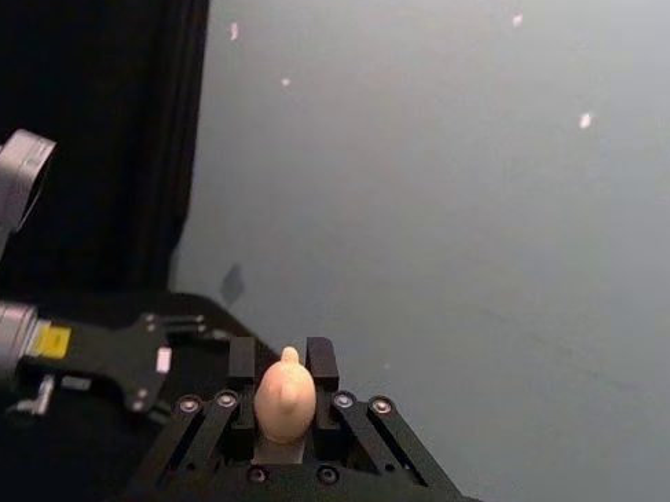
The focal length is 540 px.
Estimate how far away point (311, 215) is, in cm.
71.5
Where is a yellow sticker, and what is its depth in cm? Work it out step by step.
Pixel: (52, 341)
Endpoints: (36, 338), (68, 344)
Size in the image = sqrt((68 - 36)^2 + (344 - 338)^2) = 33 px
True size ≈ 2.2 cm
Distance from the camera = focal length * true size / size in the image = 540 * 2.2 / 33 = 36.0 cm
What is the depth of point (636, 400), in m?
0.383
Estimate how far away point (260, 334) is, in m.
0.792
